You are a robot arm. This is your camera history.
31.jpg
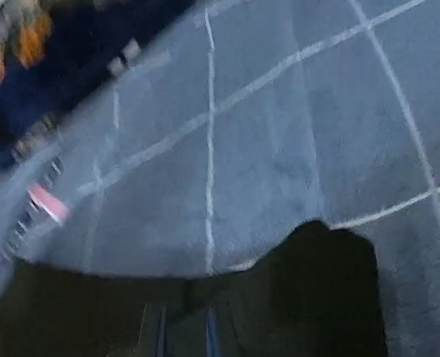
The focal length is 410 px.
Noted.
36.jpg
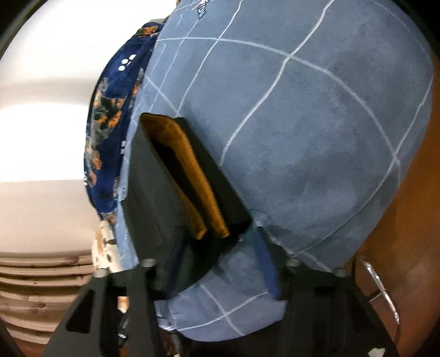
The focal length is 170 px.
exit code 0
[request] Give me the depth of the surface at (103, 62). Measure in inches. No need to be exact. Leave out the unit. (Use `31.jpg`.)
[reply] 17
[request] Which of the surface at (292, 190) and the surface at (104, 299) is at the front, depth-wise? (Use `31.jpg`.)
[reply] surface at (292, 190)
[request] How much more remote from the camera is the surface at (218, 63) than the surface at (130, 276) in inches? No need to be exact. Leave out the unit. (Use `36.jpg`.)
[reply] 4
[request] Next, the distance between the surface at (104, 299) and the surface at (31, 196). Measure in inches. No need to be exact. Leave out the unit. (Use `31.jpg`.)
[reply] 10
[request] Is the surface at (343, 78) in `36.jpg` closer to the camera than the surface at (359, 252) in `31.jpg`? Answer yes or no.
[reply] Yes
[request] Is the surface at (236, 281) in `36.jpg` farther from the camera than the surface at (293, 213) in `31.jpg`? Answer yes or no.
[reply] No
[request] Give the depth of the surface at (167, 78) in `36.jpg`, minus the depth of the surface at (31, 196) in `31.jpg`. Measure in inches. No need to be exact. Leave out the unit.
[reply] -8
